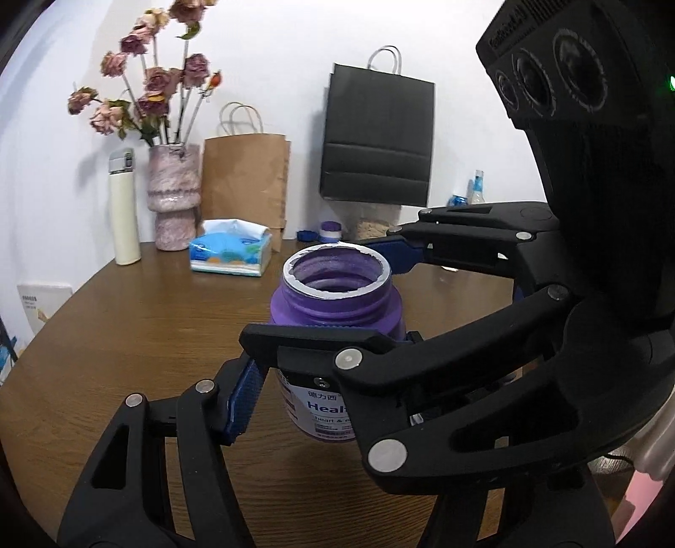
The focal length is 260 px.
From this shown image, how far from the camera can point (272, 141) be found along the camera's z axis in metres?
0.506

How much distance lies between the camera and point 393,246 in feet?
0.389

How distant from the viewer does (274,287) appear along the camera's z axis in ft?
1.338

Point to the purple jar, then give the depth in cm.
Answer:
(338,304), 8.3 cm

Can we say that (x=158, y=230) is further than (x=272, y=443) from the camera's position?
Yes

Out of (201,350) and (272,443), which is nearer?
(272,443)

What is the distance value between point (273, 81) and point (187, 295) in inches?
20.51

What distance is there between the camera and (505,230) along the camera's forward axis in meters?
0.093

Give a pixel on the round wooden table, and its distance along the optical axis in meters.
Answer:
(127, 337), 0.232 meters

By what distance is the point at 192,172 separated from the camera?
18.42 inches

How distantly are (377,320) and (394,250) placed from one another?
1.63 inches

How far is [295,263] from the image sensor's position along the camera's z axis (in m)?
0.103

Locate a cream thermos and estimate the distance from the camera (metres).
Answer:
(124, 211), 0.374 metres

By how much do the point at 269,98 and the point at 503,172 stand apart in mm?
799

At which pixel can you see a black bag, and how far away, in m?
(380,139), 0.512 m

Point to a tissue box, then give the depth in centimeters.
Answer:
[230, 253], 40.6 centimeters

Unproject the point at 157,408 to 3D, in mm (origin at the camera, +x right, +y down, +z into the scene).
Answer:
(-63, 49, 66)

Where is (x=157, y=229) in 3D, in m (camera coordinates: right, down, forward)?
(-0.406, -0.089, 0.483)

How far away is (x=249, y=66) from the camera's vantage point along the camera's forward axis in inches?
18.18

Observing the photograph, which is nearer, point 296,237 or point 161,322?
point 161,322

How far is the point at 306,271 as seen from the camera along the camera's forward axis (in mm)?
111

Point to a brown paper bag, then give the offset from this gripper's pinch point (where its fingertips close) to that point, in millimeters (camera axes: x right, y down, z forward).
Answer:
(245,181), offset (-199, -226, 391)

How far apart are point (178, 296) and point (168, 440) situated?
9.61 inches
